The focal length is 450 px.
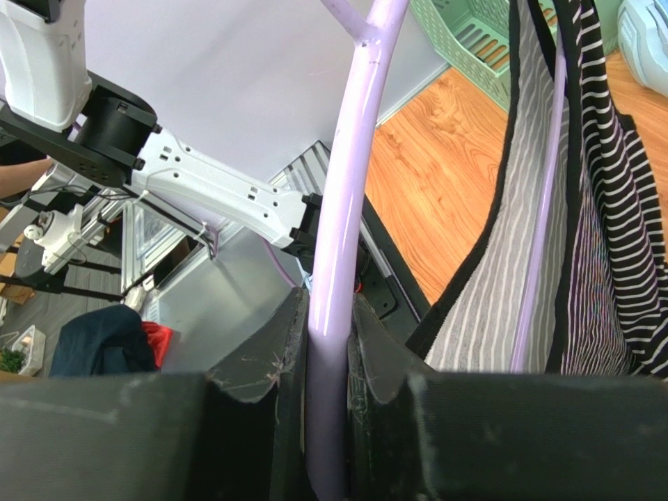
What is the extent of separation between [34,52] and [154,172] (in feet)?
0.519

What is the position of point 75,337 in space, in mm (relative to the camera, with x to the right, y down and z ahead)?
(-445, 149, 764)

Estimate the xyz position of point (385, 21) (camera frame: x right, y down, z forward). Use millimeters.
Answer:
(14, -62, 120)

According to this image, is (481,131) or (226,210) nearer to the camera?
(226,210)

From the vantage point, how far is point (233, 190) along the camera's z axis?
50.8cm

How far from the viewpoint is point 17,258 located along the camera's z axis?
1.640 m

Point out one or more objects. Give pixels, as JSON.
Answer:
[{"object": "lilac hanger", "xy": [351, 188]}]

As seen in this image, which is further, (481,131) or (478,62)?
(481,131)

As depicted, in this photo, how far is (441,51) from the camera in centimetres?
76.4

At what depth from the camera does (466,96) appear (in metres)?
0.699

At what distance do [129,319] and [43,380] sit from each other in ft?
2.759

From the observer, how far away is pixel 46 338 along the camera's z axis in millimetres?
3037

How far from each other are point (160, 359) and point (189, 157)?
49.2 cm

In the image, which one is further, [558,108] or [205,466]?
[558,108]

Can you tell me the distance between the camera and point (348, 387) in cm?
10.4

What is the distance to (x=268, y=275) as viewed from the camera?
77.7cm

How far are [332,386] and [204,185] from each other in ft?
1.401

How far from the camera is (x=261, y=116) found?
0.789m
